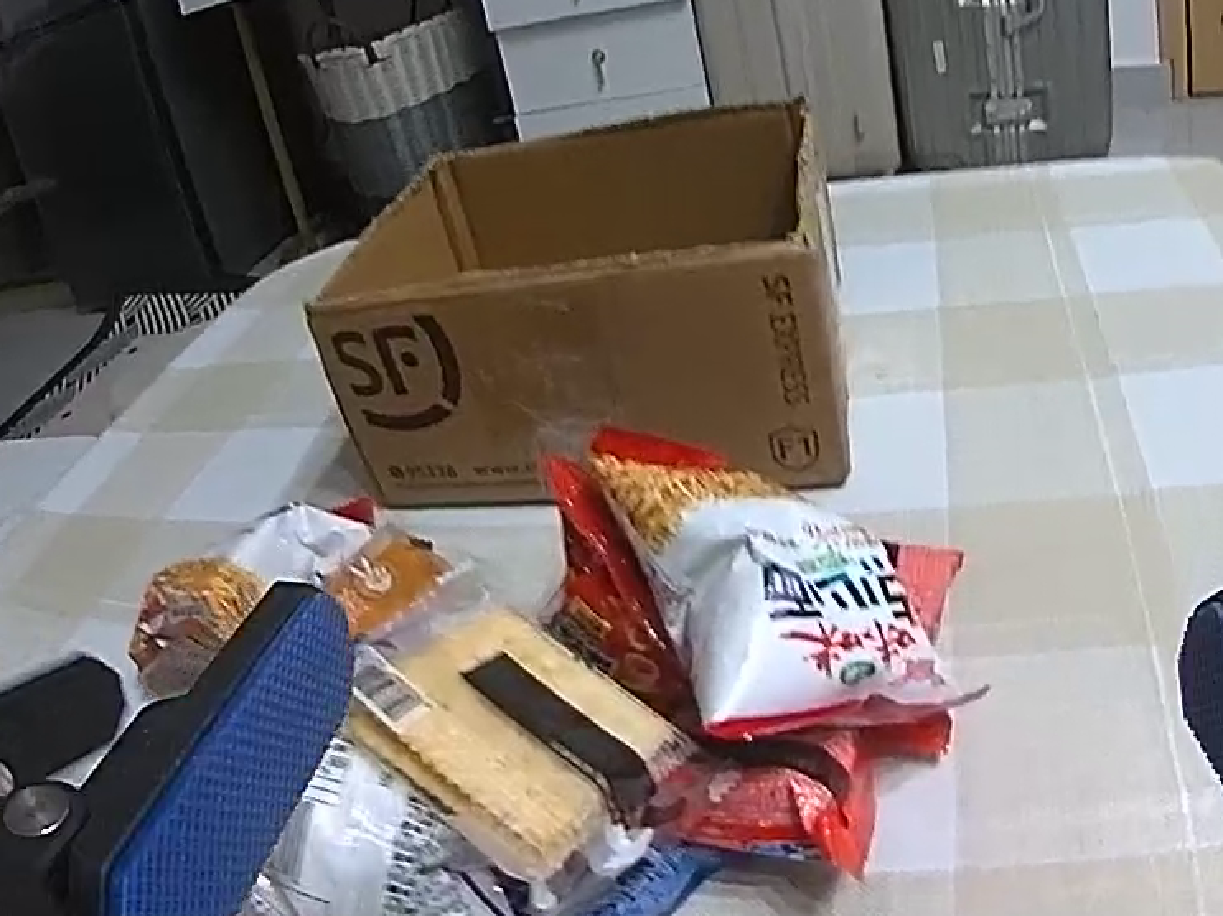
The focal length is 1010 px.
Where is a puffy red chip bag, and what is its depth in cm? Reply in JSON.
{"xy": [787, 613], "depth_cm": 25.8}
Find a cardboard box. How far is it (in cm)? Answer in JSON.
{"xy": [650, 279], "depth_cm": 37.7}
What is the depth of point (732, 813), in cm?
24.4
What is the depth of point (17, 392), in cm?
200.8
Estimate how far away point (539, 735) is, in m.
0.226
